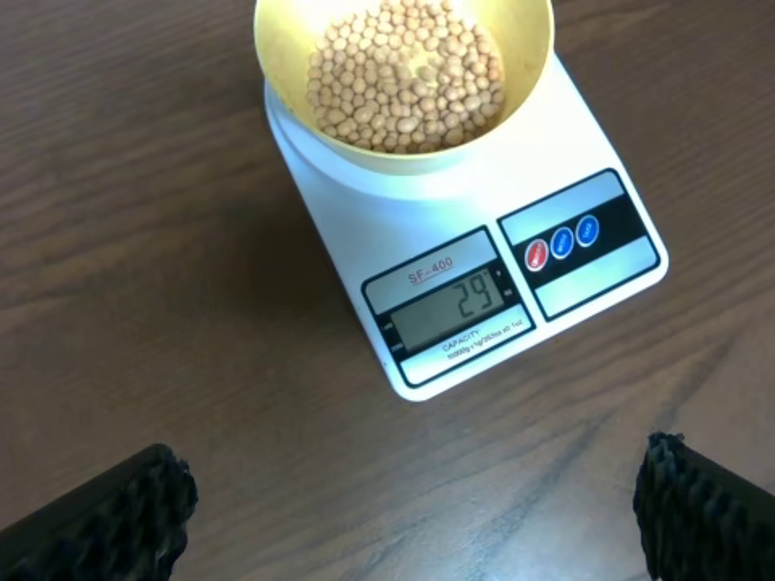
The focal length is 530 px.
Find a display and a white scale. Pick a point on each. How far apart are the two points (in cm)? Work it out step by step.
Display: at (469, 299), depth ~ 24.9 cm
White scale: at (490, 249), depth ~ 25.3 cm
Difference across the image ~ 2.6 cm
Depth difference = 25.3 - 24.9 = 0.4 cm
Distance = sqrt(difference across the image**2 + depth difference**2) = sqrt(2.6**2 + 0.4**2) = 2.6 cm
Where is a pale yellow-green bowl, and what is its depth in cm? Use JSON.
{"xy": [289, 37], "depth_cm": 22.6}
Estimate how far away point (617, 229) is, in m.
0.260
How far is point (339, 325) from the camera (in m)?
0.263
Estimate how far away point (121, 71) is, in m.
0.290
